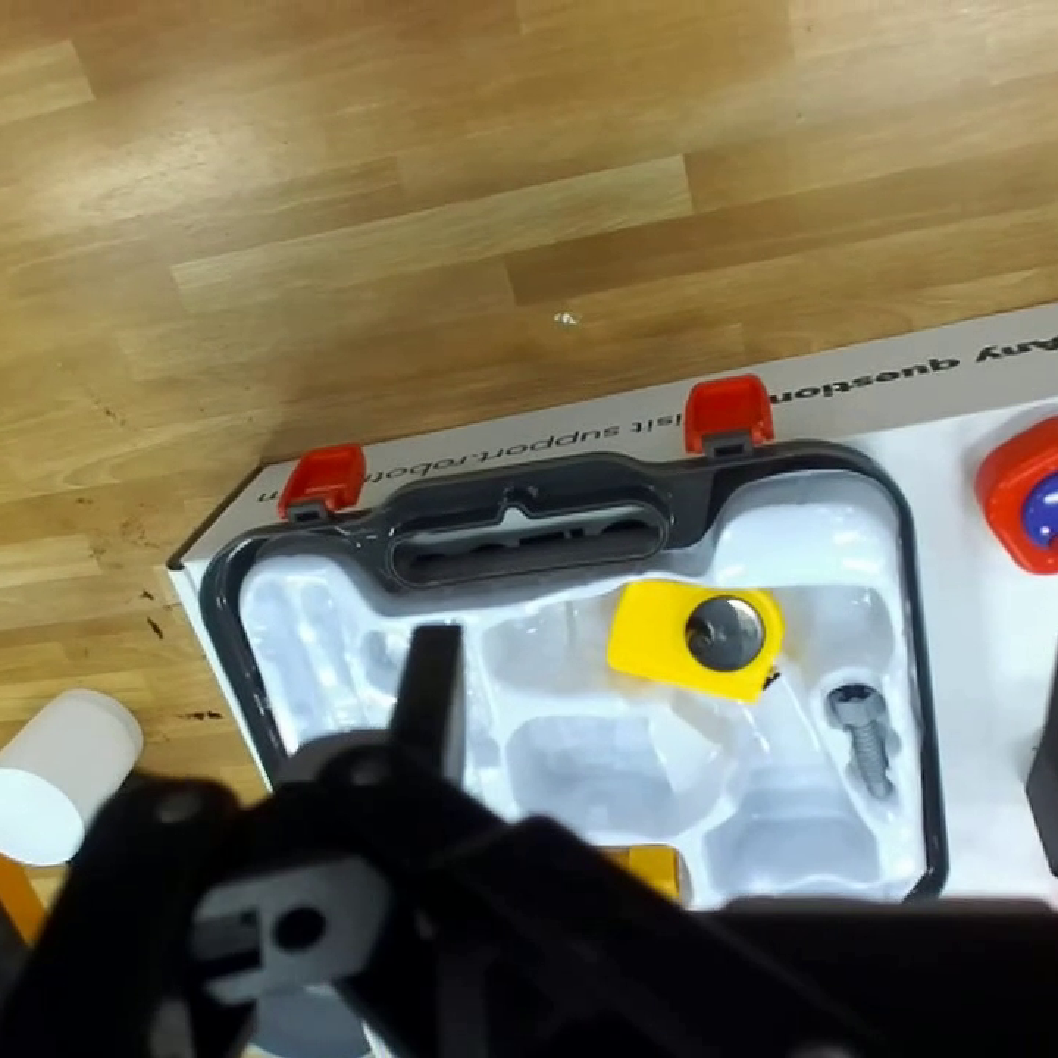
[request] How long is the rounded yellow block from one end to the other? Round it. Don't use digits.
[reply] six centimetres
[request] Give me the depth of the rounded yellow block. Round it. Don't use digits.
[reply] forty-one centimetres
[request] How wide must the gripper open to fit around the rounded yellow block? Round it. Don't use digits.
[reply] four centimetres
